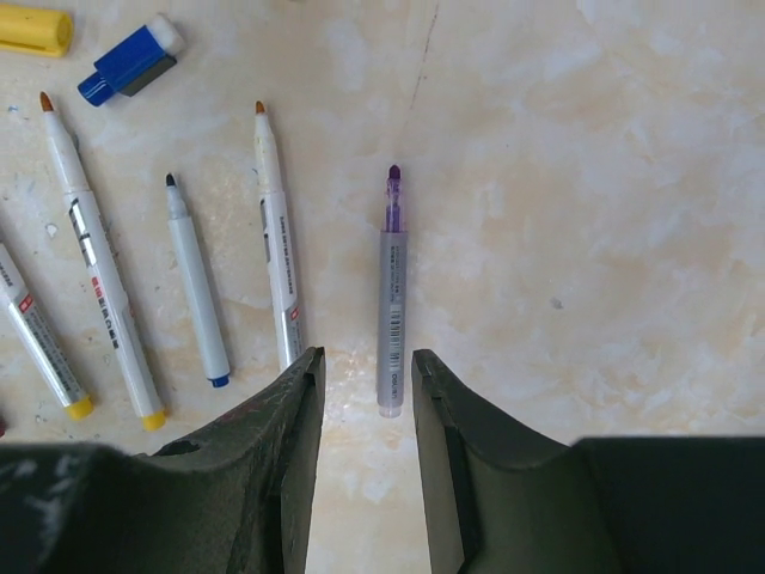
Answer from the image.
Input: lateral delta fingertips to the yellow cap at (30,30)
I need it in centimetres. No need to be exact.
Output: 12 centimetres to the left.
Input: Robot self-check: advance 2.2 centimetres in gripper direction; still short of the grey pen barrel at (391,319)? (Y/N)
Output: Y.
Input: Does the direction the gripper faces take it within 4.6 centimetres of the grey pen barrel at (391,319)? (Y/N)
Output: Y.
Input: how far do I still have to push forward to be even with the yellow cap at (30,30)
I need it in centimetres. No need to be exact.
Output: 9 centimetres.
